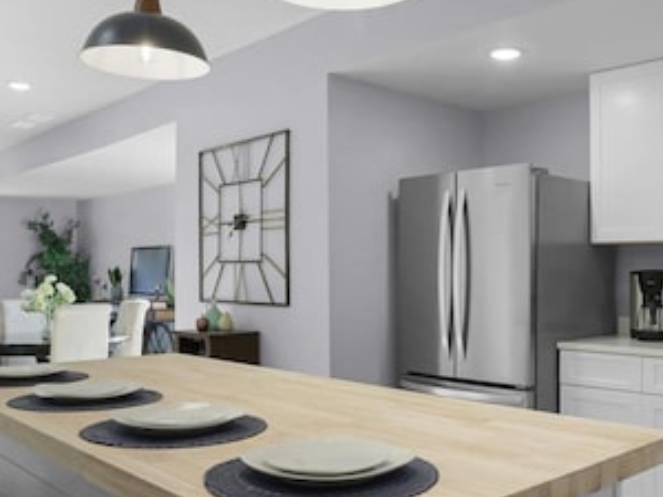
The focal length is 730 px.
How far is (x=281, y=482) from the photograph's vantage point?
1.14 metres

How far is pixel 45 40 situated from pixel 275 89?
4.59ft

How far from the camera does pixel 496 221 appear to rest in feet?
11.2

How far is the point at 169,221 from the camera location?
29.8ft

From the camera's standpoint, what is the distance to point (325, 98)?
151 inches

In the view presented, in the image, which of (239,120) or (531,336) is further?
(239,120)

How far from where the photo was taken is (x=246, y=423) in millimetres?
1598

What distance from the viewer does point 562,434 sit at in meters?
1.40

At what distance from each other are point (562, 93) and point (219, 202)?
218 cm

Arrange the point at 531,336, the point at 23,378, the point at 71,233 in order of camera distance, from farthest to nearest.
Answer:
the point at 71,233
the point at 531,336
the point at 23,378

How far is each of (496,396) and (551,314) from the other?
0.47m

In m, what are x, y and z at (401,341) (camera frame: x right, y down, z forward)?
(0.38, 0.50, 3.93)

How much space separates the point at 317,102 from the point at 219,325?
56.8 inches

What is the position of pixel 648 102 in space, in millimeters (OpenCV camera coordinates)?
(1502, -691, 3335)

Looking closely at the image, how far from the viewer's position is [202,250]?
4.95 m

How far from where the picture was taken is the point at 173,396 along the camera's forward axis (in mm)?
1978

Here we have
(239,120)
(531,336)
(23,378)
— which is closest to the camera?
(23,378)

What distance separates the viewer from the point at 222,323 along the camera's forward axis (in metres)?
4.40

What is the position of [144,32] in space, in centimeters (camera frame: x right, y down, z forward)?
(-52, -61, 219)

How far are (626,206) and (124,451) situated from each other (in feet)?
9.12

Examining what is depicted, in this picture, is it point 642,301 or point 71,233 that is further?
point 71,233

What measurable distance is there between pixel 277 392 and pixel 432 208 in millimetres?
1931

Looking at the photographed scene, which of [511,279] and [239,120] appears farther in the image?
[239,120]
